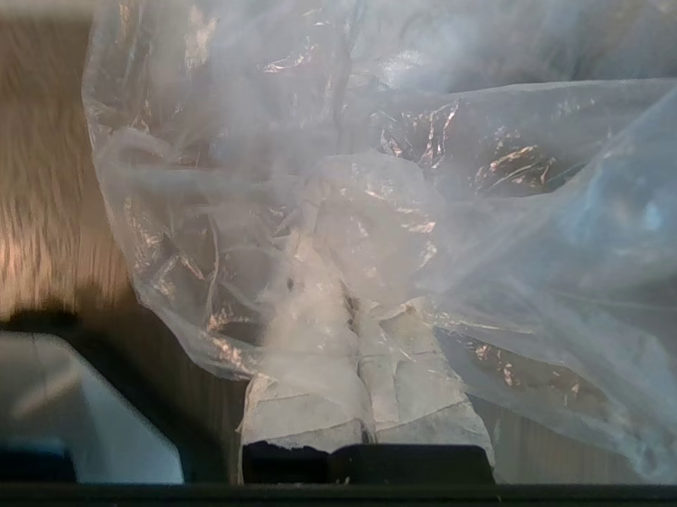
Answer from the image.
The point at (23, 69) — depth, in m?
0.66 m
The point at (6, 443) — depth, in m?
0.38 m
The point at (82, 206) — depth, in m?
0.65 m
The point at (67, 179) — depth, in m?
0.65 m
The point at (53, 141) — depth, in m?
0.65 m
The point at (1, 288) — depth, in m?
0.63 m
